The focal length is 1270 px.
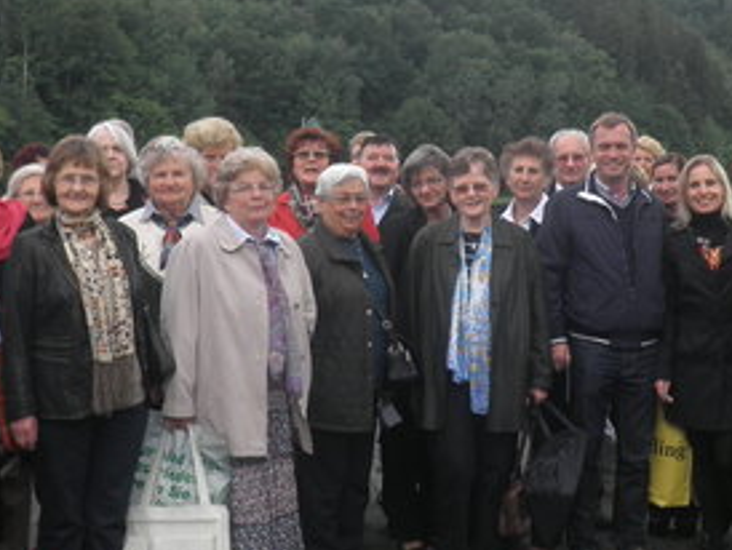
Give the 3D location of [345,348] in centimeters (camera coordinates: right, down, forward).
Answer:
(-8, 32, 566)

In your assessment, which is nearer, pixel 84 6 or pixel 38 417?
pixel 38 417

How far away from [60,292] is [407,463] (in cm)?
226

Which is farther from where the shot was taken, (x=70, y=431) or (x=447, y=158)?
(x=447, y=158)

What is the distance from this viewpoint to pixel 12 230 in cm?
569

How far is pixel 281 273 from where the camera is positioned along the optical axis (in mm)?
5462

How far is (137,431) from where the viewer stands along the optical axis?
16.8 ft

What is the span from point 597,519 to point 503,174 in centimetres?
191

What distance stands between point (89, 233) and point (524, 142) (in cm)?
260

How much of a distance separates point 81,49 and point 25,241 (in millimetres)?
73459

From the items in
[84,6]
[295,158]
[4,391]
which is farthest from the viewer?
[84,6]

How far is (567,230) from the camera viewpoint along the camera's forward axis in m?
6.05

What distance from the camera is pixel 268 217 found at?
18.2 feet

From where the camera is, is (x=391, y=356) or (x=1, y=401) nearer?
(x=1, y=401)

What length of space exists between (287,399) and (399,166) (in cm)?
234

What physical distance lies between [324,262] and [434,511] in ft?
4.32

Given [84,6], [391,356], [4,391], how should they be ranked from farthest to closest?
[84,6]
[391,356]
[4,391]

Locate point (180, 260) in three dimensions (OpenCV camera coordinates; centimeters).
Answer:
(-75, -7, 527)

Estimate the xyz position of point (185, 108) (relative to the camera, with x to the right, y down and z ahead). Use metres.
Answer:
(-10.74, -10.00, 76.29)

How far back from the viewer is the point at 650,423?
238 inches

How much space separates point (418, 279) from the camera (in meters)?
5.94

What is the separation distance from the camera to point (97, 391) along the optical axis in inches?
193

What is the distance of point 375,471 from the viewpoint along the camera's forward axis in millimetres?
8314
